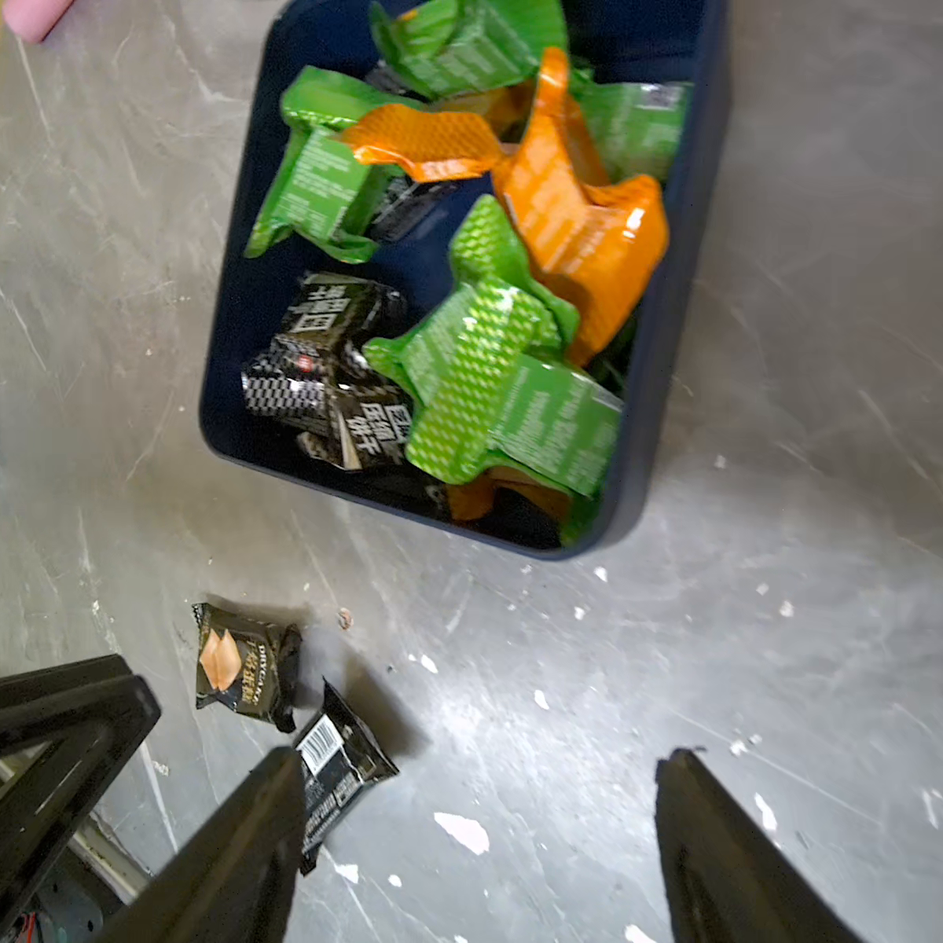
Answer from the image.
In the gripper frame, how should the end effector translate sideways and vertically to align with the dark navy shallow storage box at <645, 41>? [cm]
6.5 cm right, 13.4 cm up
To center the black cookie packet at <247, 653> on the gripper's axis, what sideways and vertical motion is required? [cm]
11.3 cm left, 10.9 cm down
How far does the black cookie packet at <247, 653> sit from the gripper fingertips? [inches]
8.3 in
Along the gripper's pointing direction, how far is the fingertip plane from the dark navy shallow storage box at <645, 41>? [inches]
7.2 in
